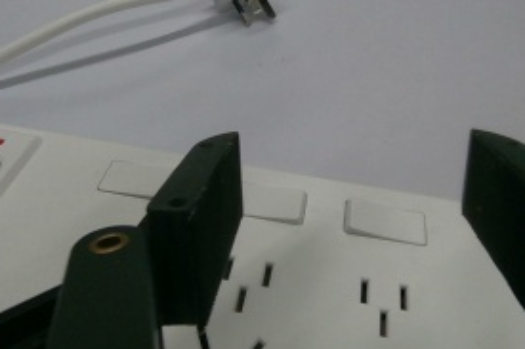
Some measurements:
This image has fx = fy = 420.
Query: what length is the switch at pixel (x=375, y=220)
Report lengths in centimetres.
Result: 3.0 centimetres.
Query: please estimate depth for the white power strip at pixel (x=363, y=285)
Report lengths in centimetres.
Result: 13.4 centimetres.
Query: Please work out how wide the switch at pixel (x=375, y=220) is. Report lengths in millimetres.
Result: 12 millimetres.
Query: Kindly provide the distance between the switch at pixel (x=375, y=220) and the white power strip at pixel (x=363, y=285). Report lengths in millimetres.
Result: 24 millimetres.
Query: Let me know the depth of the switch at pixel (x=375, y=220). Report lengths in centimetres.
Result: 14.8 centimetres.
